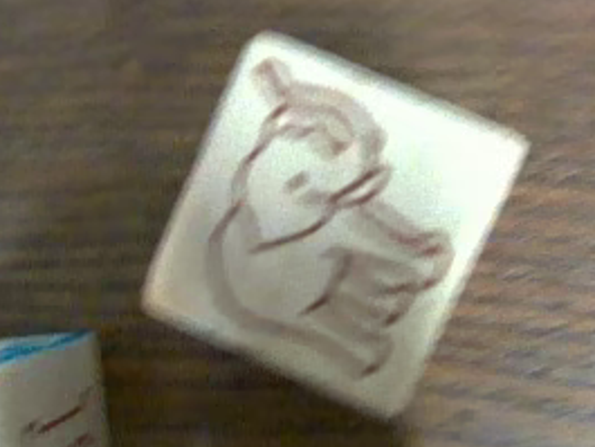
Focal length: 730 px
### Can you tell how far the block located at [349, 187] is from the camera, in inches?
2.9 inches

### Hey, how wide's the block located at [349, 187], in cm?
3.0 centimetres

